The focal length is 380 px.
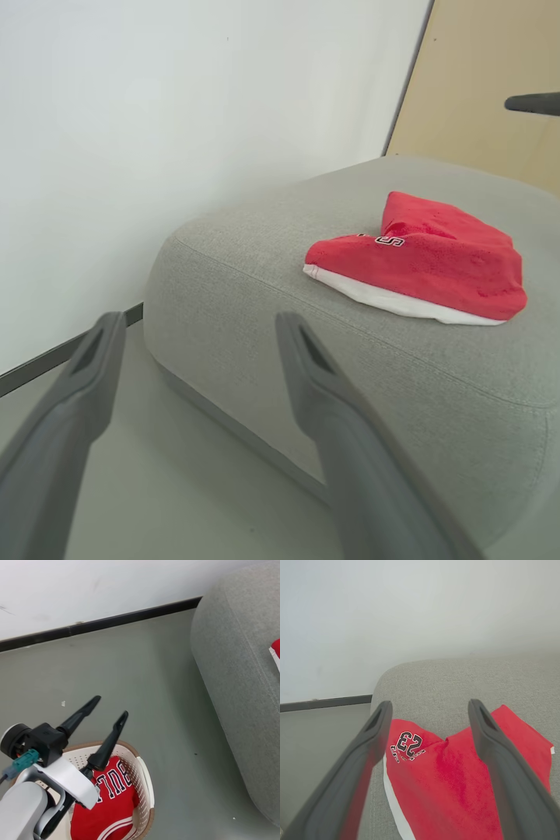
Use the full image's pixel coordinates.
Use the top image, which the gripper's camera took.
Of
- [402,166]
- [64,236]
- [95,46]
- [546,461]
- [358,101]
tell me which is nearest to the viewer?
[546,461]

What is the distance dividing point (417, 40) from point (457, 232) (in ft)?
4.782

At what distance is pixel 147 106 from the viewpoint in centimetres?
62.9

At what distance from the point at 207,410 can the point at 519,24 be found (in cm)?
162.2

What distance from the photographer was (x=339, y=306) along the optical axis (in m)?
0.445

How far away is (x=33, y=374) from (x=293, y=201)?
1.906 ft

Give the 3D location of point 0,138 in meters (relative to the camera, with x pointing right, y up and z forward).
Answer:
(-0.375, 0.194, 0.445)

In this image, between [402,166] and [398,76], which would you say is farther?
[398,76]

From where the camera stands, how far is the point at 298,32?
35.25 inches

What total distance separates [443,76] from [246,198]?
1.054 meters

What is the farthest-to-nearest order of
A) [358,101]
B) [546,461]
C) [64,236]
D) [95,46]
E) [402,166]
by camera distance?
[358,101] → [402,166] → [64,236] → [95,46] → [546,461]

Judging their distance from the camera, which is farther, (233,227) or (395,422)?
(233,227)

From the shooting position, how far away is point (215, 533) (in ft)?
1.697

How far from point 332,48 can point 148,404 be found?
3.394 ft

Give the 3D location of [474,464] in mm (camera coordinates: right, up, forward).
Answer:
(180, -172, 389)

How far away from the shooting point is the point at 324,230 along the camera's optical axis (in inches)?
21.91

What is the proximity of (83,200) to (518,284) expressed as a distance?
0.620 m

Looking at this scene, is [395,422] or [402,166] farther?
[402,166]

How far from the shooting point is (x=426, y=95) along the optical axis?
161.8 cm

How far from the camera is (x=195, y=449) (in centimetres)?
61.5

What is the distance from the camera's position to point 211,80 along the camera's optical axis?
2.384 feet

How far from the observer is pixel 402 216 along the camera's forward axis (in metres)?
0.476

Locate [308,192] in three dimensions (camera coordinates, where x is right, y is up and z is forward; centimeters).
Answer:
(5.1, 15.9, 70.4)
